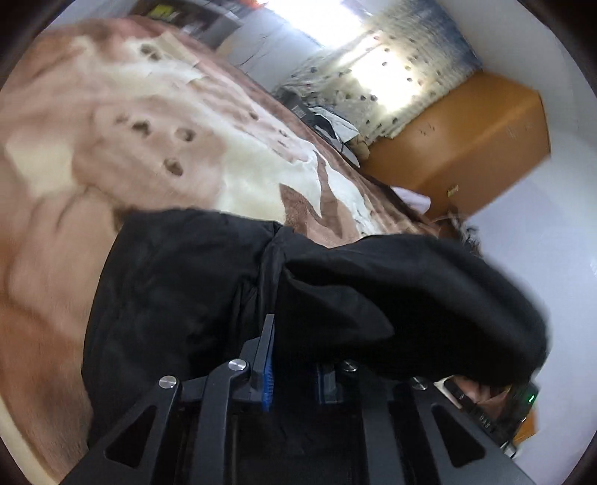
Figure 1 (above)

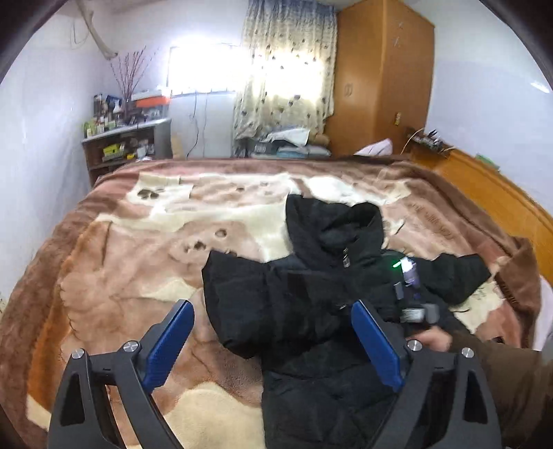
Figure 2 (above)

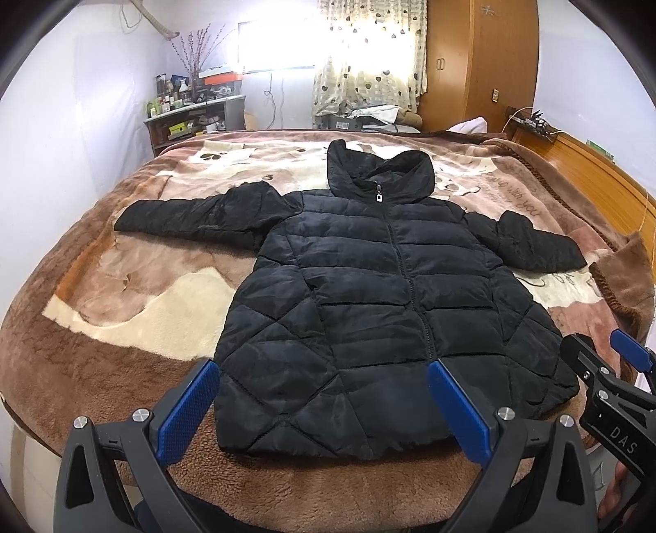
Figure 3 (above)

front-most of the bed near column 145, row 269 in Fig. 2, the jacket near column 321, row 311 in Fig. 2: jacket
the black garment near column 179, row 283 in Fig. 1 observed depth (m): 0.133
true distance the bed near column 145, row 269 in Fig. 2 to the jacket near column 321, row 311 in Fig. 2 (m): 0.382
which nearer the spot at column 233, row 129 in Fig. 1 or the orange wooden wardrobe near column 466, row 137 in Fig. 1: spot at column 233, row 129 in Fig. 1
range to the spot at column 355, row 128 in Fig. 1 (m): 1.467
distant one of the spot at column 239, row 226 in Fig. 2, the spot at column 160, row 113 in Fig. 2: spot at column 160, row 113 in Fig. 2
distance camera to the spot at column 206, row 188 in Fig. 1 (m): 0.273
